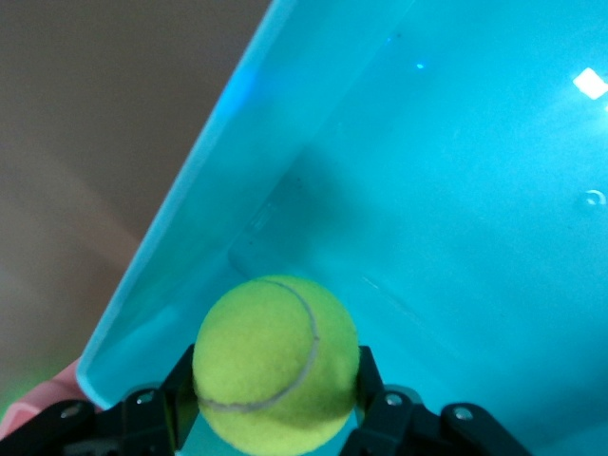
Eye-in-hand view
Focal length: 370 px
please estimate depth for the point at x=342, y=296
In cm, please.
Roughly 21.1 cm from the viewpoint.
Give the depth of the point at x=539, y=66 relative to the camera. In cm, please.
Close to 13.9 cm.
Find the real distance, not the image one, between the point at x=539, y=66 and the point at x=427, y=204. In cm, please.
Estimated: 6.9 cm.
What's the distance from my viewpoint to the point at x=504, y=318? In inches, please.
Maybe 7.4 in.
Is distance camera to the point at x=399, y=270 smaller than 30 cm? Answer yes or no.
Yes
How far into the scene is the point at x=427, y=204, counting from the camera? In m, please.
About 0.174 m from the camera.
